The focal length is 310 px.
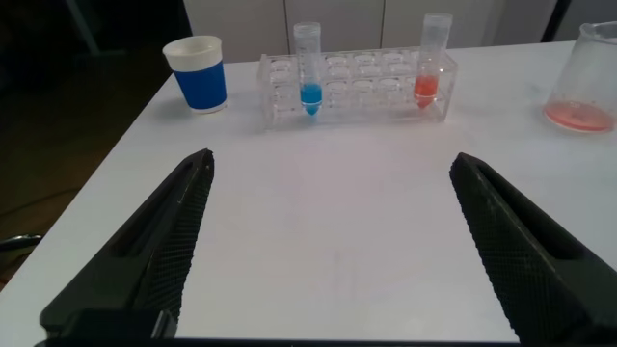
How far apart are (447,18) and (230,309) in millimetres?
366

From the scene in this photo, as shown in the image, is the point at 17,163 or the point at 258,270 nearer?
the point at 258,270

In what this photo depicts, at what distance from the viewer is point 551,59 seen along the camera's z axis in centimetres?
51.7

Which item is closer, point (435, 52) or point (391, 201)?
point (391, 201)

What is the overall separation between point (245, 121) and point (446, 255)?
0.996 feet

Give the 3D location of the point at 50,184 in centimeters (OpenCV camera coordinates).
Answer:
(-131.4, 6.3, 160.7)

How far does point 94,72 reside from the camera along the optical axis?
265.7 centimetres

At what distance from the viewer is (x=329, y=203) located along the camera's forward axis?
1.023 ft

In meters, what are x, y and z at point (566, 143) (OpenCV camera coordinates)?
(0.306, -0.034, 0.358)

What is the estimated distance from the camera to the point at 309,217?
300 millimetres

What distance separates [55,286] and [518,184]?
1.445 feet

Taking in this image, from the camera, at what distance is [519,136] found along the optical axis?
374mm

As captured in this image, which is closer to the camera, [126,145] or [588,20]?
[126,145]

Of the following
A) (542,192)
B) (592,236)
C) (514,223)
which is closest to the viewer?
(514,223)

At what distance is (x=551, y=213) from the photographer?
28.4cm

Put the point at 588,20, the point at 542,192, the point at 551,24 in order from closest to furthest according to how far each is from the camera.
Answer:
the point at 542,192 → the point at 551,24 → the point at 588,20

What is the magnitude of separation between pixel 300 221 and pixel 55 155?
207.6 centimetres

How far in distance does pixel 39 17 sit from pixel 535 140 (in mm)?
3619

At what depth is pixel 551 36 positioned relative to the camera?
4.025 ft

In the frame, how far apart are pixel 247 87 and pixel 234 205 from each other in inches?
10.67

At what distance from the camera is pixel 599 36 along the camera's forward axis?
1.065 ft

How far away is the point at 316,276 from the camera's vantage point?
0.253 meters

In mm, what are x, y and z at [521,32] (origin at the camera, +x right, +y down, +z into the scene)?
(838, -538, 1185)
